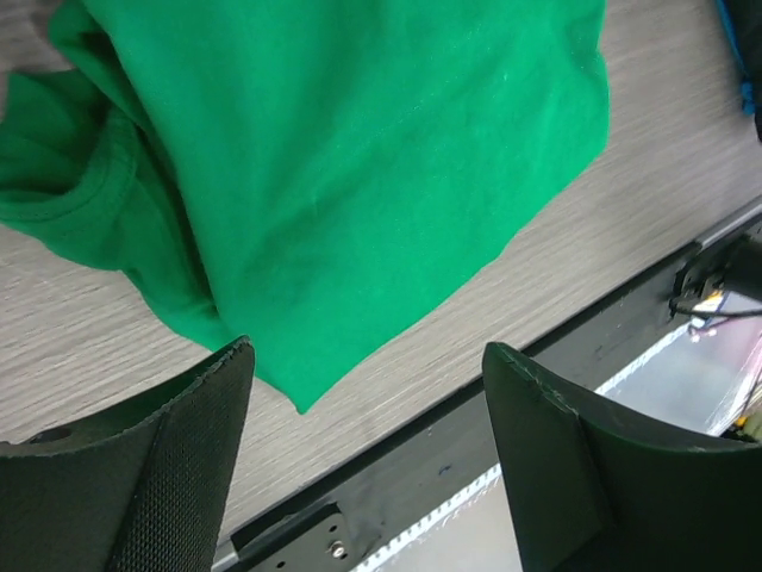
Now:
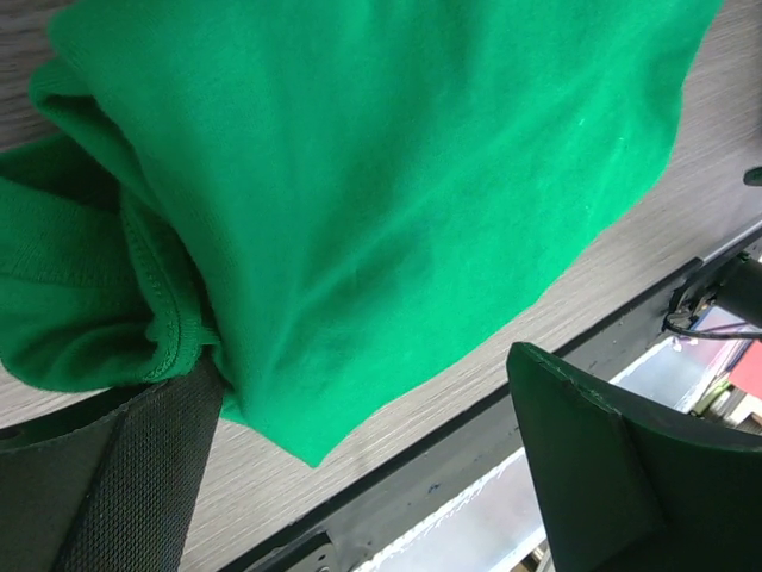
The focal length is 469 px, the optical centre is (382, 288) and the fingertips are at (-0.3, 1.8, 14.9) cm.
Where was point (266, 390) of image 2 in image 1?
[234, 289]
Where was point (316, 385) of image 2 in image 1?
[286, 299]
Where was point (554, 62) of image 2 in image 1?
[458, 12]
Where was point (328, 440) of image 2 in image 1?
[313, 382]
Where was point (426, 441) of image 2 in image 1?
[428, 416]
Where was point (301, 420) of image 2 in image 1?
[276, 337]
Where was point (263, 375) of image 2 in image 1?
[231, 276]
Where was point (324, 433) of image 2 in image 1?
[306, 368]
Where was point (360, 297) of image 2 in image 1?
[321, 222]
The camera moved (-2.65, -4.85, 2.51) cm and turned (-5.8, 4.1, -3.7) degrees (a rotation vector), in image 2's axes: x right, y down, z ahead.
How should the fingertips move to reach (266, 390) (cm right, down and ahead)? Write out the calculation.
Match in image 1: (234, 289)
Lens distortion: small
Without the rotation = (234, 289) rotated by (5.8, -4.1, 3.7) degrees = (197, 230)
Parallax in y = 230 - 390 = -160 px
Pixels from centre = 230 - 288 = -58 px
Depth = (focal length · move down - pixels from centre · move ahead) / parallax = (469 · (-4.85) - (-58) · 2.51) / (-160) = (-2274.65 - (-145.58)) / (-160) = -2129.07 / (-160) = 13.3 cm
Right of the camera = (x - centre x) · depth / focal length = (266 - 382) · 13.3 / 469 = -3.3 cm
Down from the camera = (y - centre y) · depth / focal length = (390 - 288) · 13.3 / 469 = 2.9 cm
Offset = (right, down, depth) - fingertips = (-3.3, 2.9, 13.3) - (-0.3, 1.8, 14.9) = (-3.0, 1.1, -1.6) cm
Would closing now pinch that exact spot? maybe
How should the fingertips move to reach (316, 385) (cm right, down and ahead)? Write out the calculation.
Match in image 1: (286, 299)
Lens distortion: small
Without the rotation = (286, 299) rotated by (5.8, -4.1, 3.7) degrees = (251, 244)
Parallax in y = 244 - 385 = -141 px
Pixels from centre = 244 - 288 = -44 px
Depth = (focal length · move down - pixels from centre · move ahead) / parallax = (469 · (-4.85) - (-44) · 2.51) / (-141) = (-2274.65 - (-110.44)) / (-141) = -2164.21 / (-141) = 15.3 cm
Right of the camera = (x - centre x) · depth / focal length = (316 - 382) · 15.3 / 469 = -2.2 cm
Down from the camera = (y - centre y) · depth / focal length = (385 - 288) · 15.3 / 469 = 3.2 cm
Offset = (right, down, depth) - fingertips = (-2.2, 3.2, 15.3) - (-0.3, 1.8, 14.9) = (-1.9, 1.4, 0.4) cm
Would closing now pinch that exact spot? maybe
